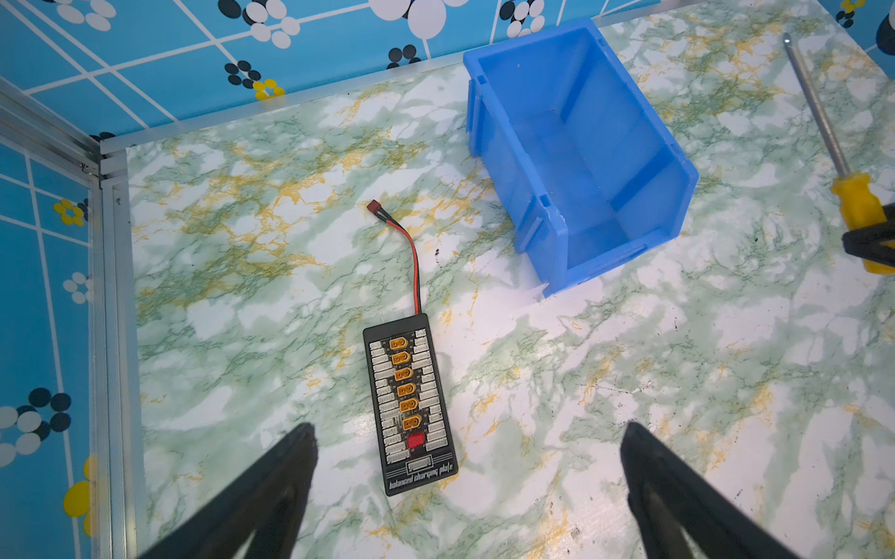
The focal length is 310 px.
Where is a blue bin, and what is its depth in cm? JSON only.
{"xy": [592, 171], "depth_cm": 41.0}
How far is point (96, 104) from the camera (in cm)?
37.4
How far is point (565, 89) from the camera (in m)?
0.402
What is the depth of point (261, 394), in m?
0.318
